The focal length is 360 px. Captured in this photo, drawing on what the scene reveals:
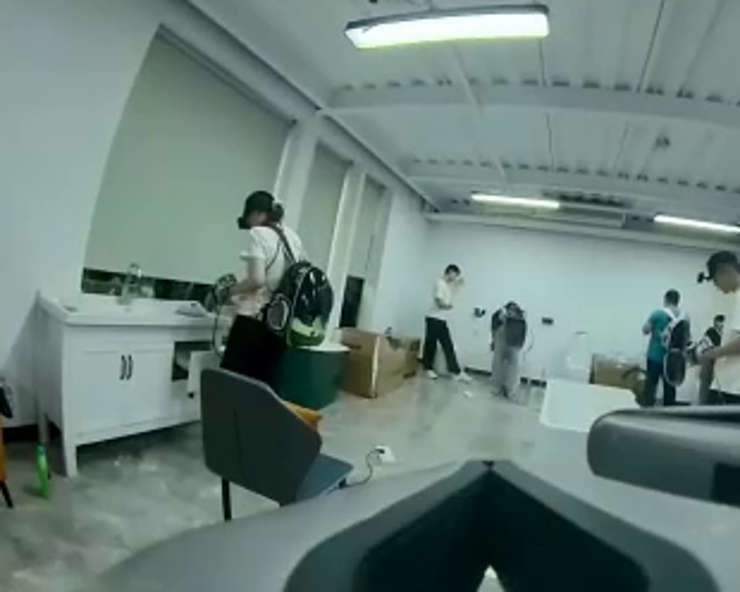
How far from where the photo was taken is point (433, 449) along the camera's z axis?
98.51 inches

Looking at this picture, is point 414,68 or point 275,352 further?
point 414,68

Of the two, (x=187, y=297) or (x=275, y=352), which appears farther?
(x=187, y=297)

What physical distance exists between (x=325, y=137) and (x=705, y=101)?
3339 mm

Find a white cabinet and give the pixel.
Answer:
(130, 368)

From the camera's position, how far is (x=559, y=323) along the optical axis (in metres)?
4.340

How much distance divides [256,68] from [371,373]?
2893 mm

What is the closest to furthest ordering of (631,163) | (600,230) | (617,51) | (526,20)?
(526,20)
(617,51)
(631,163)
(600,230)

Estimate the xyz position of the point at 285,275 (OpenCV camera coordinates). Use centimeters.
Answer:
(-41.7, -9.7, 183.0)

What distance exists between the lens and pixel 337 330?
3.876 m

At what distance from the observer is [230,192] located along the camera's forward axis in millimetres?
2878

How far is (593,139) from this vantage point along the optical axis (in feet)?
9.010

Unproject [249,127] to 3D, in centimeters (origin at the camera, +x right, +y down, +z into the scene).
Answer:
(-103.7, -134.8, 288.4)

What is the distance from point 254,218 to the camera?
198.4 centimetres

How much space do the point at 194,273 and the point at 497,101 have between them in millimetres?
2600

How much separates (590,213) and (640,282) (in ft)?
3.800

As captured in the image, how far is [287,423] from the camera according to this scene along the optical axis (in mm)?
1005

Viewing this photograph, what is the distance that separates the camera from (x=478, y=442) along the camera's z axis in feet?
8.766
